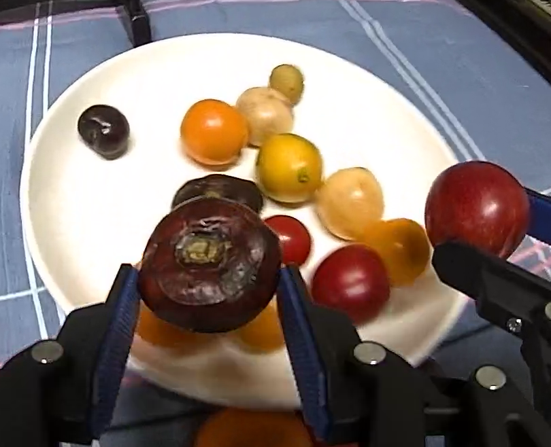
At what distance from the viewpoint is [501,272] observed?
0.115 m

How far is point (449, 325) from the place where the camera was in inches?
7.16

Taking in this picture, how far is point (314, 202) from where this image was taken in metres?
0.244

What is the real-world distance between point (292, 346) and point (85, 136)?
17.8 centimetres

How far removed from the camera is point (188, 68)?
10.67 inches

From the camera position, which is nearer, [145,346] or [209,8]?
[145,346]

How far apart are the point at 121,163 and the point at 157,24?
0.563 ft

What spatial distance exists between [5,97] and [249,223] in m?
0.243

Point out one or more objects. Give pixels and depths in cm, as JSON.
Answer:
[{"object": "dark maroon fruit", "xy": [209, 272], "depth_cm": 11.2}, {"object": "white plate", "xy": [376, 90], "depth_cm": 28.6}]

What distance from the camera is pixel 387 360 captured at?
3.22 inches

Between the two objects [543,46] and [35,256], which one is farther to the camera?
[543,46]

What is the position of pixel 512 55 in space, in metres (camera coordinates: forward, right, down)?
(0.431, 0.306, -0.193)

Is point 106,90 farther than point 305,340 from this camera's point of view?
Yes

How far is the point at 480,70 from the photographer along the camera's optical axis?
1.217 ft

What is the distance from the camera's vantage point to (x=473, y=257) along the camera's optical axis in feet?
0.404

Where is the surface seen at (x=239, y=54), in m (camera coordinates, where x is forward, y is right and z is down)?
(0.284, -0.024, -0.122)

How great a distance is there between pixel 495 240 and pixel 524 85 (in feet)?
1.155

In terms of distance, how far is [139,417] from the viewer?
0.529ft
